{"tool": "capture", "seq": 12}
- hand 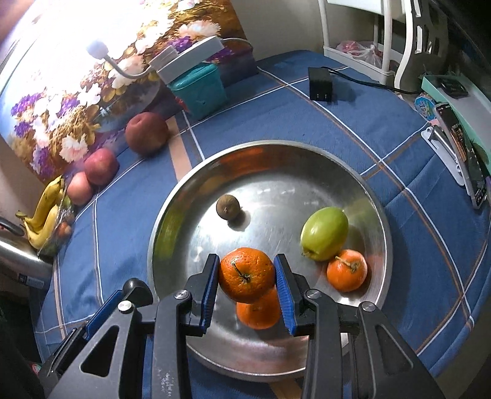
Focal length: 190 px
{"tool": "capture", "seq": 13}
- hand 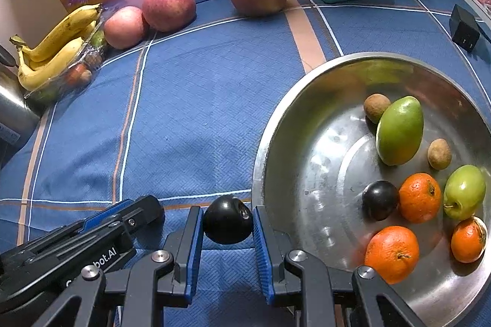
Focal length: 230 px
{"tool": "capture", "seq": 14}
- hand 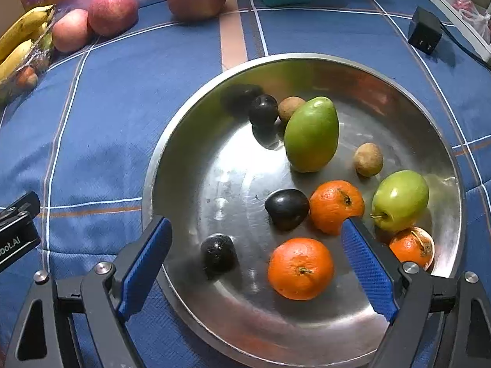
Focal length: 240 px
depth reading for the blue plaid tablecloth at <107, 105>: 213mm
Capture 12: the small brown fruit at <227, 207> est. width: 27mm
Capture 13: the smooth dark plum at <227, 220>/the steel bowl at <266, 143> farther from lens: the steel bowl
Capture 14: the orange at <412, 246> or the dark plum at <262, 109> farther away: the dark plum
